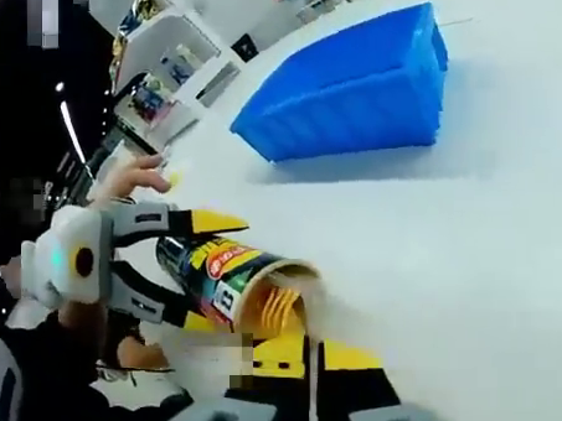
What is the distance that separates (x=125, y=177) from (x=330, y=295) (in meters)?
0.233

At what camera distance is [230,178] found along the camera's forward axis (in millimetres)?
414

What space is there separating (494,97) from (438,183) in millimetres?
108

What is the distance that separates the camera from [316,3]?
1.939m

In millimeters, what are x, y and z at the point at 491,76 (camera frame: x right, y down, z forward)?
(198, -132, 164)

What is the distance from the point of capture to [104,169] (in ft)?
3.068

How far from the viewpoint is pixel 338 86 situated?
173mm

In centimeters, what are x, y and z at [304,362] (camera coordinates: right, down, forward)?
(0.7, 5.3, 8.0)

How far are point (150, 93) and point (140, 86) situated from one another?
7.8cm

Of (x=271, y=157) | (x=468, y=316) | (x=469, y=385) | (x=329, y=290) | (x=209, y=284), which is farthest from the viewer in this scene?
(x=271, y=157)

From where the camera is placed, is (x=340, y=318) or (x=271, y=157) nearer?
(x=340, y=318)

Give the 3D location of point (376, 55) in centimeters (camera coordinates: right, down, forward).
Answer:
(11.5, -19.8, 27.0)

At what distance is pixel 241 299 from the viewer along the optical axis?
13.0cm

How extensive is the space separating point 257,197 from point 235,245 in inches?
5.55

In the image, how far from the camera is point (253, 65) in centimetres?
103.7

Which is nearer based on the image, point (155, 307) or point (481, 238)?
point (481, 238)

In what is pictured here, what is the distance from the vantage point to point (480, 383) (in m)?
0.079

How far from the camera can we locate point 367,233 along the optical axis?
0.182m

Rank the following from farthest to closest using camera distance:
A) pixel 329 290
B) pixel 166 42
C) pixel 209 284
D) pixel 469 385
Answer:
1. pixel 166 42
2. pixel 329 290
3. pixel 209 284
4. pixel 469 385

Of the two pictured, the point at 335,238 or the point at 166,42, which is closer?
the point at 335,238

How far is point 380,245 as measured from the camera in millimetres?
169

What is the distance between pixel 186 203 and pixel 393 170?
423mm

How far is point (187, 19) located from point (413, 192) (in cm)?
129.8
